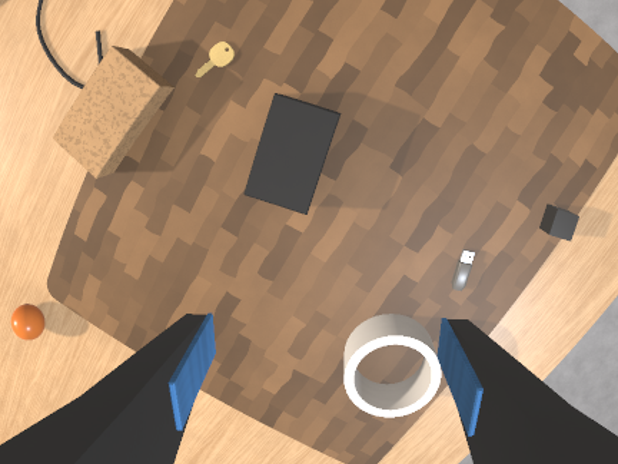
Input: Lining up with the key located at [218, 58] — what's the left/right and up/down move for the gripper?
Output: 102 millimetres to the left, then 109 millimetres up
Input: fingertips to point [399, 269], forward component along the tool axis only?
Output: 334 millimetres
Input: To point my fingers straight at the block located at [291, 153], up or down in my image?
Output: up
